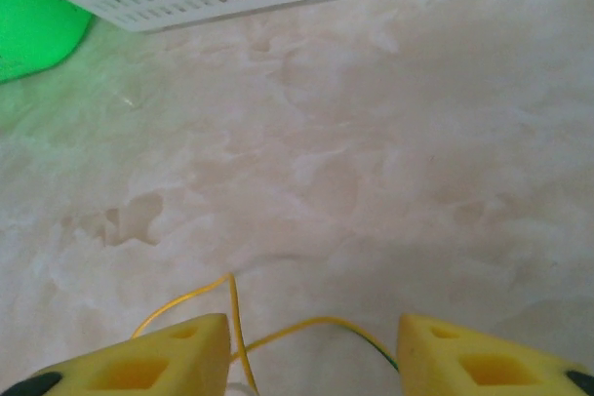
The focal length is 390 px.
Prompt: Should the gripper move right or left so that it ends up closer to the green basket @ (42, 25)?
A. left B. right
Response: A

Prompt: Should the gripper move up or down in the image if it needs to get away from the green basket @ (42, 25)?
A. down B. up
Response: A

